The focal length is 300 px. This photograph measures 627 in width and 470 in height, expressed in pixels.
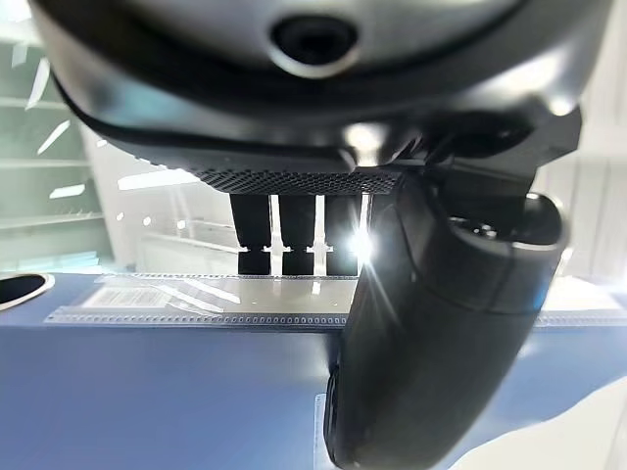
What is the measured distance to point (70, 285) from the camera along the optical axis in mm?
119

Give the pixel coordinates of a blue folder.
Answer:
[147, 391]

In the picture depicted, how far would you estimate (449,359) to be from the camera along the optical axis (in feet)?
0.22

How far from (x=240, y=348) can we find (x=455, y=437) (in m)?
0.07

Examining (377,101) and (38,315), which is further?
(38,315)

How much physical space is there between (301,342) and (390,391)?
33mm

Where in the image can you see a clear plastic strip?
[195,293]

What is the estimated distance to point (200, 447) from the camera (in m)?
0.13

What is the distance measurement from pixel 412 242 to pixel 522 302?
0.02 meters

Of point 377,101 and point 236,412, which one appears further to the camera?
point 236,412

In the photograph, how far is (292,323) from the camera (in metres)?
0.10

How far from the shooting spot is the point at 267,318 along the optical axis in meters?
0.10

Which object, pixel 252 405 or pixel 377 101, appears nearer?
pixel 377 101

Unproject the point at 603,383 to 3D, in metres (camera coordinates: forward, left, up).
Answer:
(0.116, -0.107, -0.053)

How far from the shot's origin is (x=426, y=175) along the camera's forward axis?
0.06 m

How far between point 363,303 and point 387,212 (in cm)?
2.4

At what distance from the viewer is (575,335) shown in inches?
4.31

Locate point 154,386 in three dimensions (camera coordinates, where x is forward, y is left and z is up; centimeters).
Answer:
(11.7, 6.8, -5.4)

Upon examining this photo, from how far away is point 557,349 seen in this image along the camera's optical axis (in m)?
0.11
